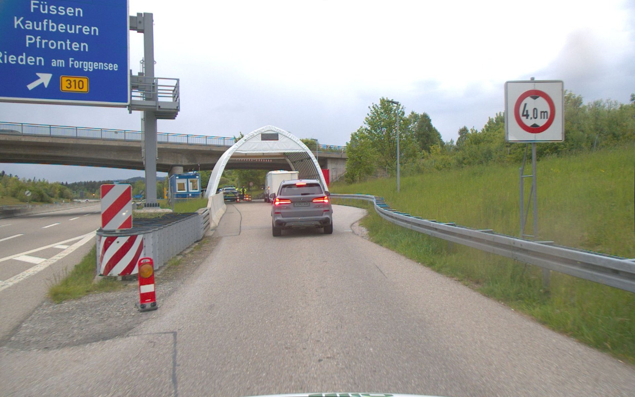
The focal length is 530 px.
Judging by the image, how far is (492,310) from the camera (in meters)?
6.60

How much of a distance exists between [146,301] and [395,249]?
682 centimetres

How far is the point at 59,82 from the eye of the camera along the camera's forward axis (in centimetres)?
2109

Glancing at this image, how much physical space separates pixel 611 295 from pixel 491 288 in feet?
5.32

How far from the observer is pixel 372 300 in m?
7.42

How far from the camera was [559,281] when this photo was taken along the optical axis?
21.6ft

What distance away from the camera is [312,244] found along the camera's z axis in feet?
48.9

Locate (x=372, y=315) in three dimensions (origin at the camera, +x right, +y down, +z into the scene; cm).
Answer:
(62, 142, 659)

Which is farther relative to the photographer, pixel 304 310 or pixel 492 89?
pixel 492 89

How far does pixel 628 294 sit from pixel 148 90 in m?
21.7

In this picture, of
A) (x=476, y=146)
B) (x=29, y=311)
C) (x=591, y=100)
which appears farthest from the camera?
(x=476, y=146)

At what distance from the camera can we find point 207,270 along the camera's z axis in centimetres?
1114

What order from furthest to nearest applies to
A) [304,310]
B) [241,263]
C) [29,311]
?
[241,263] → [29,311] → [304,310]

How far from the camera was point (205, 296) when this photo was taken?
827 centimetres

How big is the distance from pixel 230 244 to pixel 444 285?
9.01 metres

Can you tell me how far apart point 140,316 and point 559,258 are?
222 inches

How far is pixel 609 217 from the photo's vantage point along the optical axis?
9766mm

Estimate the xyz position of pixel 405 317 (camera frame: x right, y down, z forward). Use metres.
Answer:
(1.01, 1.41, 6.49)

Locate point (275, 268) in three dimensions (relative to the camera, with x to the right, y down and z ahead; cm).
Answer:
(-96, 142, 1098)

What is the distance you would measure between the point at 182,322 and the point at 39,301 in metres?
3.23

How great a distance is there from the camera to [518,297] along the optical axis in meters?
7.04

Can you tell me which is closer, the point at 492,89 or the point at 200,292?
the point at 200,292
